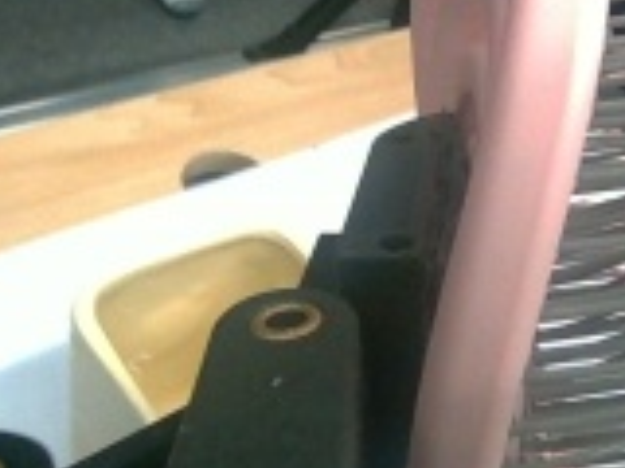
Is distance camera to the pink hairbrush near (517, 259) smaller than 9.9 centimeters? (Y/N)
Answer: Y.
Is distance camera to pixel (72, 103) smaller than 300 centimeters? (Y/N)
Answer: Y.
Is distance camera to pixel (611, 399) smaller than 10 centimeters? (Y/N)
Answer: Y.
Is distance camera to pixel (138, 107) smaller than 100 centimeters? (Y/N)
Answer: Y.
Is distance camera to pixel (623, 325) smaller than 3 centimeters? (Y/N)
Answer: N.
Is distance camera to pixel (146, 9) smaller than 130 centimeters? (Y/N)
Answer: N.
